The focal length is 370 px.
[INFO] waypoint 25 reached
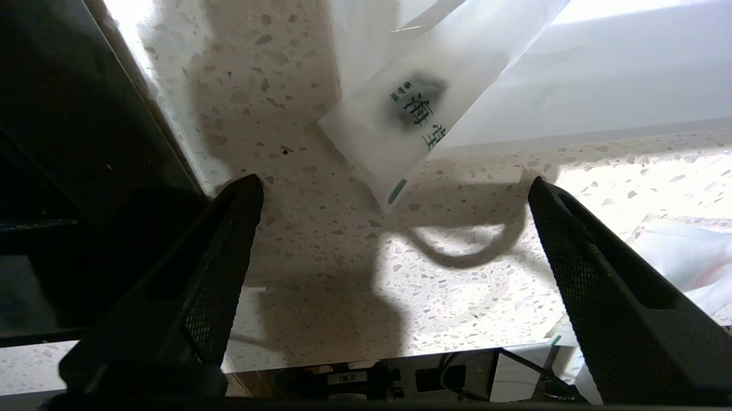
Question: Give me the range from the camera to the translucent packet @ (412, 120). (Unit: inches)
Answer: Roughly 4.7 in from the viewpoint.

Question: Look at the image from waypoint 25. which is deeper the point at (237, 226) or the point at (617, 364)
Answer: That's the point at (237, 226).

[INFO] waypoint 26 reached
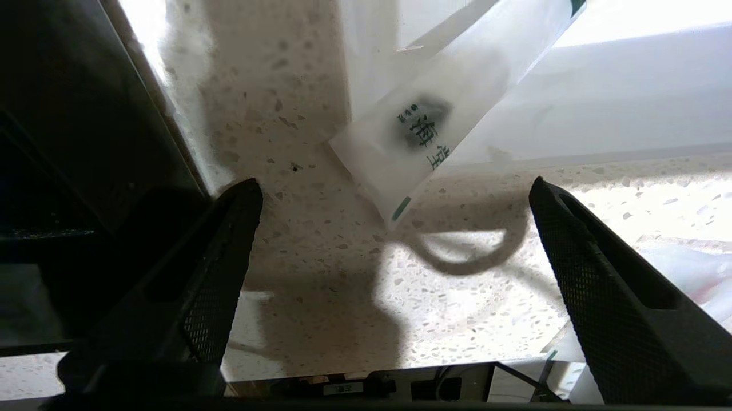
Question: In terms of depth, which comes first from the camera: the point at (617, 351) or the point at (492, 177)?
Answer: The nearer one is the point at (617, 351).

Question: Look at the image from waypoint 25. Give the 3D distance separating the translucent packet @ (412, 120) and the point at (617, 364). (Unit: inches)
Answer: It comes to 3.3 in.

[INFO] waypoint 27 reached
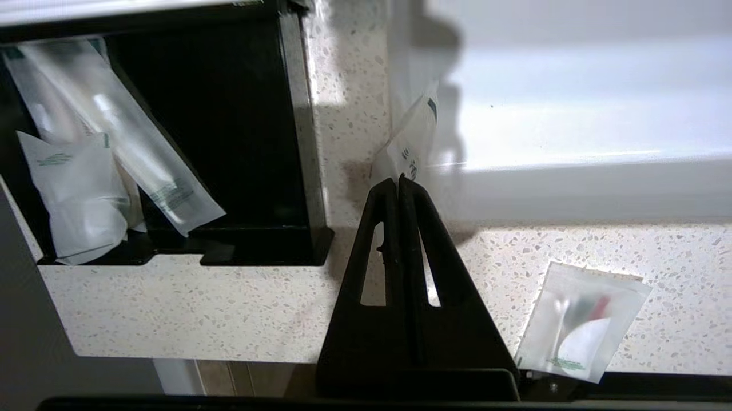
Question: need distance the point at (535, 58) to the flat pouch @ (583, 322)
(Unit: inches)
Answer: About 7.7 in.

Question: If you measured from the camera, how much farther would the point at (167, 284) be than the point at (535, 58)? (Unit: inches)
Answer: The gap is 2.2 in.

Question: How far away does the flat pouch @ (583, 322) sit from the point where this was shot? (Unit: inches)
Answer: Around 10.7 in.

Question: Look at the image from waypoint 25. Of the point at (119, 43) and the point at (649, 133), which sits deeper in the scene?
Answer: The point at (649, 133) is further away.

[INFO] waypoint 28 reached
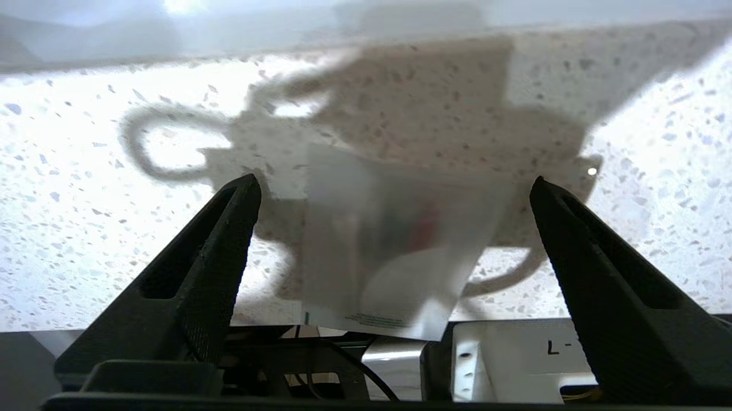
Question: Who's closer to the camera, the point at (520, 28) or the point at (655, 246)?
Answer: The point at (520, 28), it seems.

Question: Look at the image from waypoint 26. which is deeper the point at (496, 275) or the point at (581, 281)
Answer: The point at (496, 275), by depth.

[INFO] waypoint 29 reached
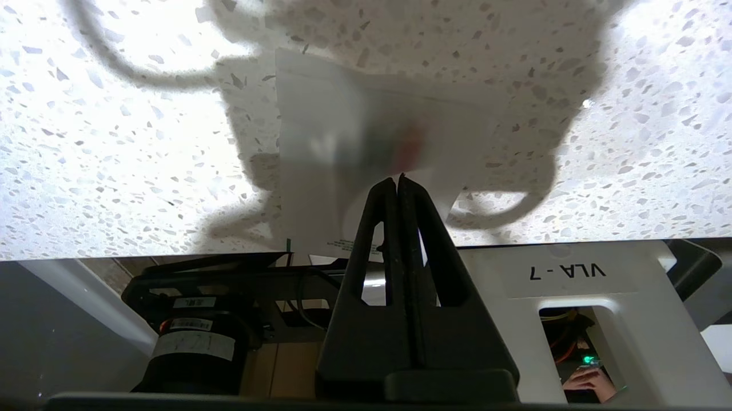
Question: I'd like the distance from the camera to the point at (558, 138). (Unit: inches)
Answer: I'd say 5.0 in.

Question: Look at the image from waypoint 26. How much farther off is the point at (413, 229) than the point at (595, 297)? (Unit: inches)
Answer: Looks like 2.1 in.

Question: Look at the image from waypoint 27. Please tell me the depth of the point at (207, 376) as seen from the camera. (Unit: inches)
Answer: It's about 27.1 in away.

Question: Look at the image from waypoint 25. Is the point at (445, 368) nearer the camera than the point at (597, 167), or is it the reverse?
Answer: The point at (597, 167), I think.

